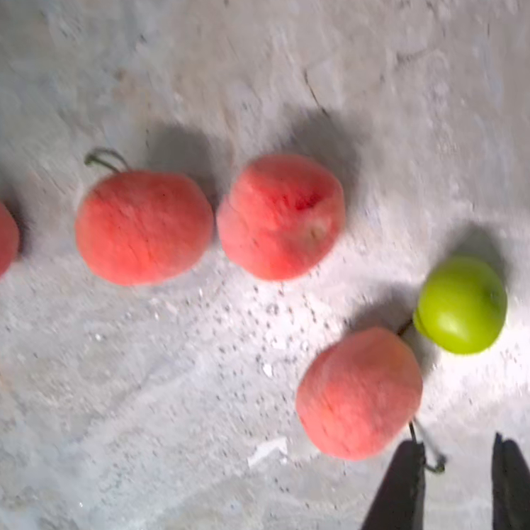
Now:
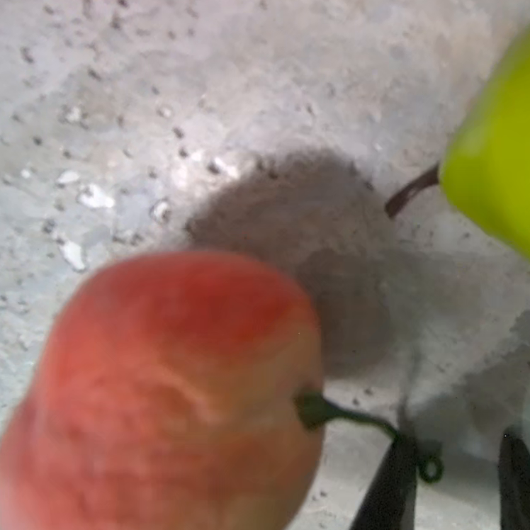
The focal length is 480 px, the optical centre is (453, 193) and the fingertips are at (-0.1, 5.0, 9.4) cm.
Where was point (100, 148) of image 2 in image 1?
[281, 321]
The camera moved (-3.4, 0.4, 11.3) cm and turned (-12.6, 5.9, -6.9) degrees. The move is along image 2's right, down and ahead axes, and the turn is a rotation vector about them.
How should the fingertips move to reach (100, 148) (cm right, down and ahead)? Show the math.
Same point in image 1: (281, 321)
Lens distortion: small
Without the rotation = (281, 321) rotated by (12.6, -5.9, 6.9) degrees = (221, 191)
Disparity in x = 221 − 100 = 121 px
Pixels from centre = 221 − 453 = -232 px
Depth = (focal length × move right − pixels from centre × move ahead) / disparity = (480 × (-3.4) − (-232) × 11.3) / 121 = (-1632 − (-2621.6)) / 121 = 989.6 / 121 = 8.2 cm
Right of the camera = (x − centre x) × depth / focal length = (100 − 453) × 8.2 / 480 = -6.0 cm
Down from the camera = (y − centre y) × depth / focal length = (148 − 193) × 8.2 / 480 = -0.8 cm
Offset = (right, down, depth) − fingertips = (-6.0, -0.8, 8.2) − (-0.1, 5.0, 9.4) = (-5.9, -5.8, -1.2) cm
Between the fingers? no
